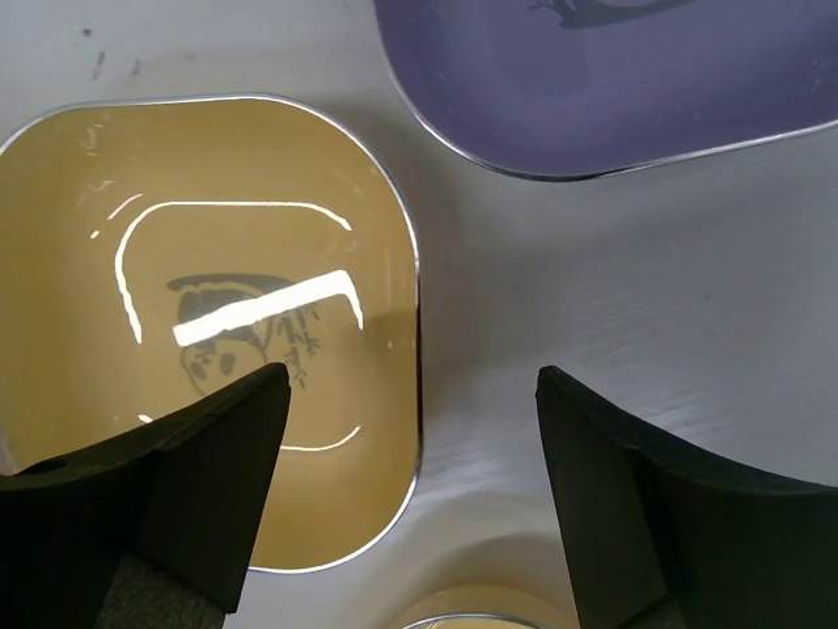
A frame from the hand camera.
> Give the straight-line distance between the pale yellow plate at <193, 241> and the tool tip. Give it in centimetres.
~9.9 cm.
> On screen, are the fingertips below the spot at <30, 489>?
No.
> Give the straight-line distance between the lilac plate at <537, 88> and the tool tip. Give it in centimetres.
~9.7 cm.
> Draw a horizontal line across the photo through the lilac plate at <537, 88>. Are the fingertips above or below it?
Below.
